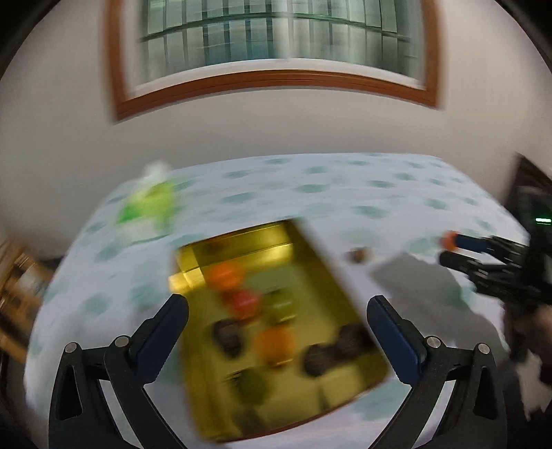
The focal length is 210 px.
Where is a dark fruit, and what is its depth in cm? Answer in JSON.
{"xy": [227, 331], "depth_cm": 19.5}
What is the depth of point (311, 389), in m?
0.166
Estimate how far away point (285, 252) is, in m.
0.307
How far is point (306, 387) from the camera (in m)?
0.169
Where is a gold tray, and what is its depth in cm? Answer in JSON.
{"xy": [276, 258], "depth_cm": 30.4}
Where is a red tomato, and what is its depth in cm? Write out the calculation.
Location: (244, 304)
Edge pixels: (229, 304), (259, 304)
Size in the image = 259 − 229 = 30 px
True size ≈ 3.3 cm
Distance from the camera = focal length × true size ÷ size in the image = 210 × 3.3 ÷ 30 = 23.1 cm
